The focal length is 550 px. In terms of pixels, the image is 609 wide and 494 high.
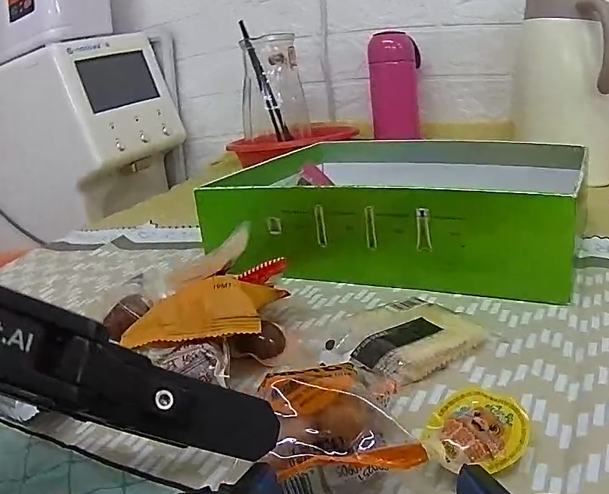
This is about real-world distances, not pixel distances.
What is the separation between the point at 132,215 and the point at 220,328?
0.491 m

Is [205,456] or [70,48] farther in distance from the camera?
[70,48]

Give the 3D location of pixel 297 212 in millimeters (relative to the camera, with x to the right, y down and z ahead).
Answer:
(-5, -24, 384)

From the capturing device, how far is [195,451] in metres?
0.228

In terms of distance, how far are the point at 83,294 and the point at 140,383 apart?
0.361 meters

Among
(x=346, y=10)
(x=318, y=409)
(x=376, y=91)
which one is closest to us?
(x=318, y=409)

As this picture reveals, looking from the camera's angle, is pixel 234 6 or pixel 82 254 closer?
pixel 82 254

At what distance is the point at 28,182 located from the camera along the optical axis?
873 mm

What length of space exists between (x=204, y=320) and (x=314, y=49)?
66.6 cm

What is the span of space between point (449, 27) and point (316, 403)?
70.0 centimetres

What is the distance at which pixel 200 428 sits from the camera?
0.124 m

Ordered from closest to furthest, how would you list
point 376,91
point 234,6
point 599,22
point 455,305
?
point 455,305
point 599,22
point 376,91
point 234,6

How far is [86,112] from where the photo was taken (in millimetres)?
786

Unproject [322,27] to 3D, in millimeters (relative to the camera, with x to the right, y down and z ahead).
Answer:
(20, -341, 819)

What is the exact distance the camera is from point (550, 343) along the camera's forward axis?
0.270 m

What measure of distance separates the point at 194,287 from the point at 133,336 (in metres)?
0.040

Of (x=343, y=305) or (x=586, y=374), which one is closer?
(x=586, y=374)

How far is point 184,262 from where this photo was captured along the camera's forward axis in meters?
0.484

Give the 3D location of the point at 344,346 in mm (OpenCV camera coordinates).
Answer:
(20, 48, 271)

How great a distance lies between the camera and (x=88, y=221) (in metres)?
0.845

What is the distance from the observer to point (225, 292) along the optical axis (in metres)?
0.276

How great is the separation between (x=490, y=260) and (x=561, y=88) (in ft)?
1.229

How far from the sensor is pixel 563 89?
58.5cm
